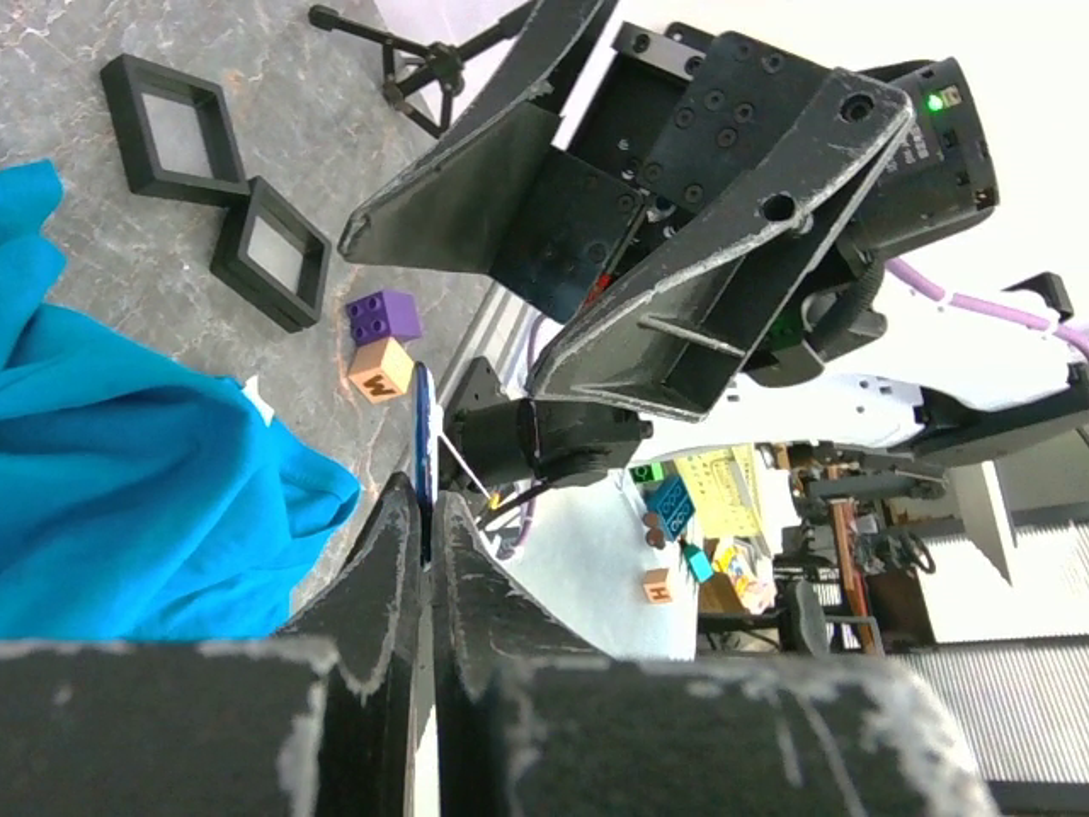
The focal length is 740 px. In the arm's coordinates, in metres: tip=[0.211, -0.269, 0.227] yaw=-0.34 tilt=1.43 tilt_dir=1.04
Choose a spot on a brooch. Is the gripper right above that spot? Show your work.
Brooch: pixel (426, 434)
Spot straight below the gripper: (65, 593)
Offset right in the picture ≈ -0.013 m (measured in the arm's xy plane; from this camera angle, the point appears right of the landing spot)
Offset up in the picture ≈ 0.008 m
Picture right, in the arm's axes = (cos(yaw), sin(yaw)) = (cos(-0.34), sin(-0.34)) = (0.943, -0.333)
Picture up, in the arm's axes = (-sin(yaw), cos(yaw)) = (0.333, 0.943)
Move = offset right × picture right + offset up × picture up = -0.013 × (0.943, -0.333) + 0.008 × (0.333, 0.943) = (-0.010, 0.012) m
Target = tip + move = (0.211, -0.269) + (-0.010, 0.012) = (0.201, -0.257) m
Length of the move = √((-0.010)² + 0.012²) = 0.016 m
Lined up (within 0.02 m)? 0.016 < 0.02, so yes
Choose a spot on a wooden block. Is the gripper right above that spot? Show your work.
Wooden block: pixel (382, 368)
Spot straight below the gripper: (65, 593)
Offset right in the picture ≈ 0.208 m
Offset up in the picture ≈ 0.191 m
Picture right, in the arm's axes = (cos(yaw), sin(yaw)) = (cos(-0.34), sin(-0.34)) = (0.943, -0.333)
Picture up, in the arm's axes = (-sin(yaw), cos(yaw)) = (0.333, 0.943)
Move = offset right × picture right + offset up × picture up = 0.208 × (0.943, -0.333) + 0.191 × (0.333, 0.943) = (0.260, 0.111) m
Target = tip + move = (0.211, -0.269) + (0.260, 0.111) = (0.471, -0.158) m
Length of the move = √(0.260² + 0.111²) = 0.283 m
Lined up (within 0.02 m)? 0.283 ≥ 0.02, so no
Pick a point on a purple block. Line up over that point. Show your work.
Purple block: pixel (382, 315)
Spot straight below the gripper: (65, 593)
Offset right in the picture ≈ 0.205 m
Offset up in the picture ≈ 0.231 m
Picture right, in the arm's axes = (cos(yaw), sin(yaw)) = (cos(-0.34), sin(-0.34)) = (0.943, -0.333)
Picture up, in the arm's axes = (-sin(yaw), cos(yaw)) = (0.333, 0.943)
Move = offset right × picture right + offset up × picture up = 0.205 × (0.943, -0.333) + 0.231 × (0.333, 0.943) = (0.270, 0.150) m
Target = tip + move = (0.211, -0.269) + (0.270, 0.150) = (0.481, -0.119) m
Length of the move = √(0.270² + 0.150²) = 0.309 m
Already lined up (within 0.02 m)? 0.309 ≥ 0.02, so no
